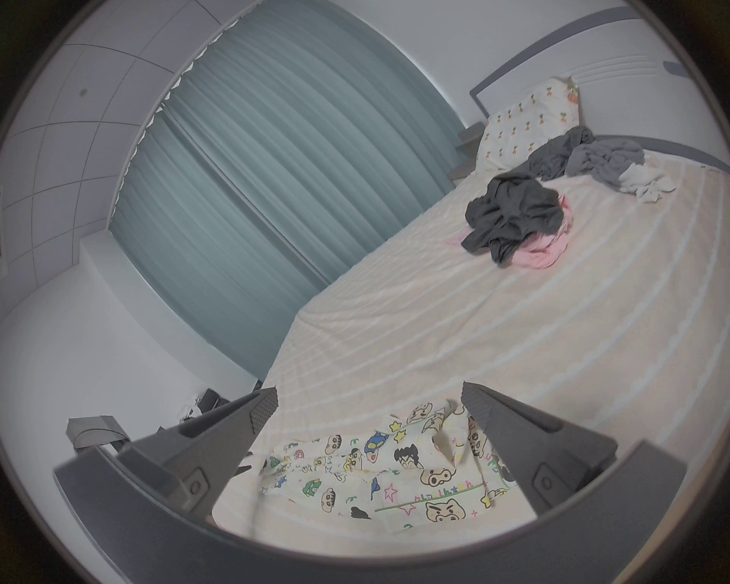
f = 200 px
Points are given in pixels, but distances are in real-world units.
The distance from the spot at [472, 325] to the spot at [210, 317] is 2.4 m.
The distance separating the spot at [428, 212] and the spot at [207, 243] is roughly 1.8 m.
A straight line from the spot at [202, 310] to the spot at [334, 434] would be 2.1 m long.
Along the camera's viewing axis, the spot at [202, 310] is 1.7 m out.
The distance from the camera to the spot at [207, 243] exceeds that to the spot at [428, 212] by 0.4 m.
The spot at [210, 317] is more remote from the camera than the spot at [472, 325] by 1.4 m.
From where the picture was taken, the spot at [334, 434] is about 0.4 m away.
